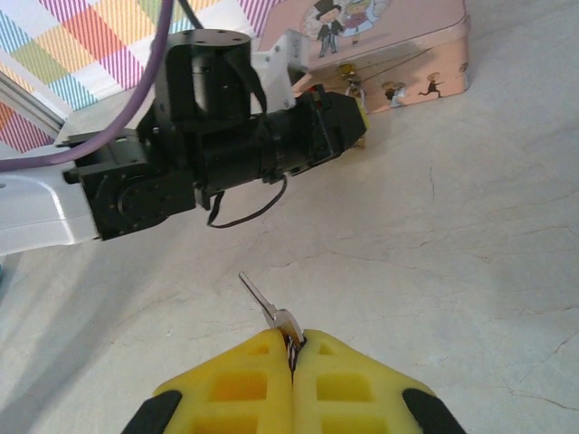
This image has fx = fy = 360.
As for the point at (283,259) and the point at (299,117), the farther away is the point at (283,259).
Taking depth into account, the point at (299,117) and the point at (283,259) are 15.2 centimeters apart.
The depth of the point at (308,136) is 32.1 centimeters.
